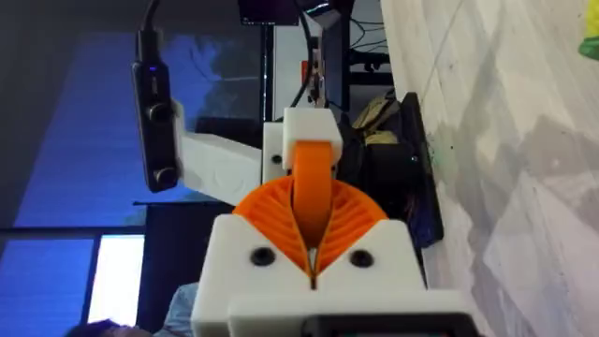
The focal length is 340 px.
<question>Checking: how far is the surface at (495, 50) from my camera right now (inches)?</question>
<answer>11.5 in</answer>
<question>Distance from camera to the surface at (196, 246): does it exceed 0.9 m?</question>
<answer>yes</answer>
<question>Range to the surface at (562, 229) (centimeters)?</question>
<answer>22.2 cm</answer>
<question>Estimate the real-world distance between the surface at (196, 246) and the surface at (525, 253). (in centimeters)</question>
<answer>197.8 cm</answer>
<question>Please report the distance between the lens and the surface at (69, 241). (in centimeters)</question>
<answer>224.4 cm</answer>
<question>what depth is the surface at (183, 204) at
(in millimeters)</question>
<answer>2094 mm</answer>
